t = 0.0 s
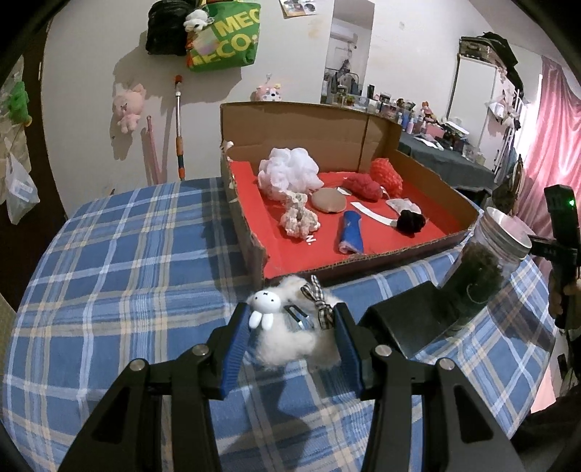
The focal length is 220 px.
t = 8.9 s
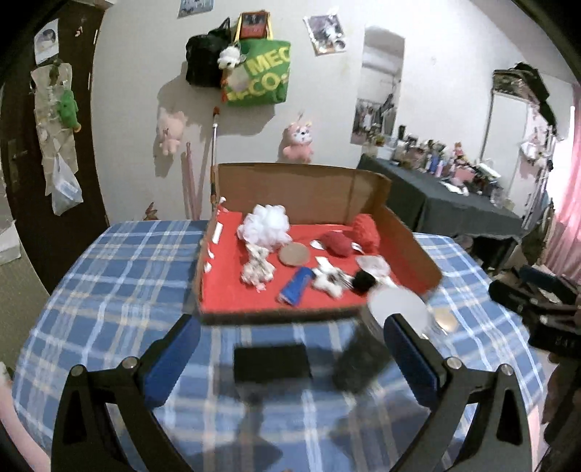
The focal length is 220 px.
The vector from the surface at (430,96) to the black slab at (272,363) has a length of 177.1 cm.
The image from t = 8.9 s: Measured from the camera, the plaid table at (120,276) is 31.2 cm away.
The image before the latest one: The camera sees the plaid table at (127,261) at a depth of 20.7 cm.
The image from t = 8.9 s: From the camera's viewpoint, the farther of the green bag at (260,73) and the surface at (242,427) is the green bag at (260,73).
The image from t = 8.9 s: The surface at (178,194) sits 130.3 cm from the camera.
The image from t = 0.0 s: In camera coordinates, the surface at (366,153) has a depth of 42.7 cm.
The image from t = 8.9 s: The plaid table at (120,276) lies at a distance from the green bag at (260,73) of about 102.1 cm.
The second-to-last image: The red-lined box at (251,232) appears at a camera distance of 16.6 cm.
